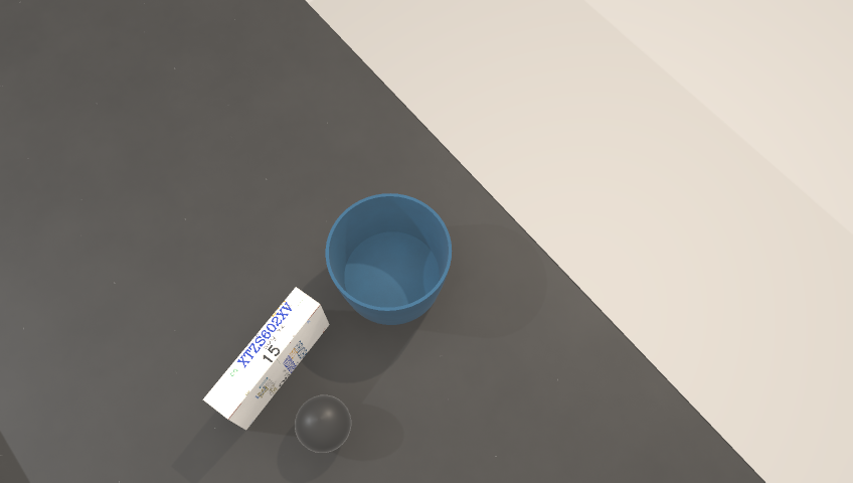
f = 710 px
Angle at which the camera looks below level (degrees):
67°
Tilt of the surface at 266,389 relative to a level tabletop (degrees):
90°
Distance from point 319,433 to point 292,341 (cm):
7.0 centimetres
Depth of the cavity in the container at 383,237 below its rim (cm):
5.8 centimetres
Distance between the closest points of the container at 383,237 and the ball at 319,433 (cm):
6.8 centimetres
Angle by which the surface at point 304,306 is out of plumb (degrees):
90°
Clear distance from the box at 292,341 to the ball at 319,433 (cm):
2.9 centimetres
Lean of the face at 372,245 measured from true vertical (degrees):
90°
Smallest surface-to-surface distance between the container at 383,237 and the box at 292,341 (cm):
1.8 centimetres
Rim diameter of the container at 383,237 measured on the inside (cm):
9.3 centimetres
